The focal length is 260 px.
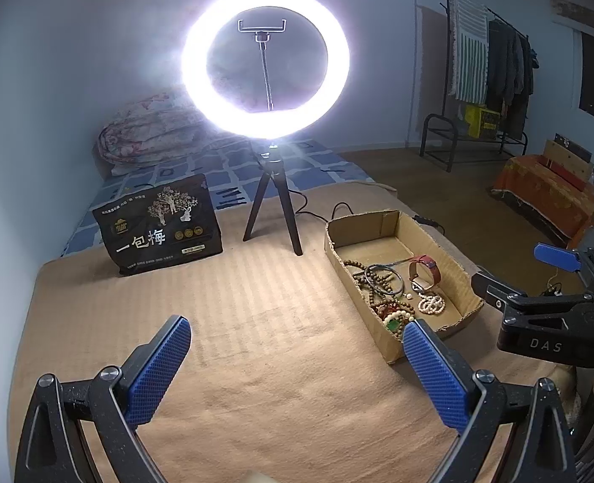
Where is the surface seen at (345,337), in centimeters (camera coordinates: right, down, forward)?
(6.8, 13.4, 34.3)

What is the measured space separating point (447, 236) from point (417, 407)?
0.989m

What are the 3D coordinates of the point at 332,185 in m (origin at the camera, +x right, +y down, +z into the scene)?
(0.099, -0.156, 0.708)

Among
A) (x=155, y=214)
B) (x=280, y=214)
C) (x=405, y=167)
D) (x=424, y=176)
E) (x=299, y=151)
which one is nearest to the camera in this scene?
(x=155, y=214)

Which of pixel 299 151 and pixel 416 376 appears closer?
pixel 416 376

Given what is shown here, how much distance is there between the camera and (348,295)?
1.323 ft

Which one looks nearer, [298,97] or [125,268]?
[298,97]

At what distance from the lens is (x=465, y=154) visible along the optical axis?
196.8 centimetres

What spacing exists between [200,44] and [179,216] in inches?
11.98

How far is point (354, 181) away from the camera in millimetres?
744

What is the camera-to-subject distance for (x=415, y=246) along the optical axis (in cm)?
45.4

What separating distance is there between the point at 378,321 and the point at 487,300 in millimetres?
161

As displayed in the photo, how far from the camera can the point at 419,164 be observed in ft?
5.672

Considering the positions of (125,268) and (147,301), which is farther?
(125,268)

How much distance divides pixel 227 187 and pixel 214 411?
0.640 meters

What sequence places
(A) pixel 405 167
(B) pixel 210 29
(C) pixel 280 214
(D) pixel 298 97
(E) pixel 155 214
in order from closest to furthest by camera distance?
(B) pixel 210 29
(D) pixel 298 97
(E) pixel 155 214
(C) pixel 280 214
(A) pixel 405 167

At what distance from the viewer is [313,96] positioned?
369 millimetres

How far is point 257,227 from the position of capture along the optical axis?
1.852 ft

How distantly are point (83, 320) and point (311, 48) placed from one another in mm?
617

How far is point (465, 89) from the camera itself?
4.602 feet

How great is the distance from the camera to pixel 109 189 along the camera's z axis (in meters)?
0.862

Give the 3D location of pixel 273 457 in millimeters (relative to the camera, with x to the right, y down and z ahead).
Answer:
(-25, 239, 214)

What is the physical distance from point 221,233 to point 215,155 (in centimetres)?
60.1
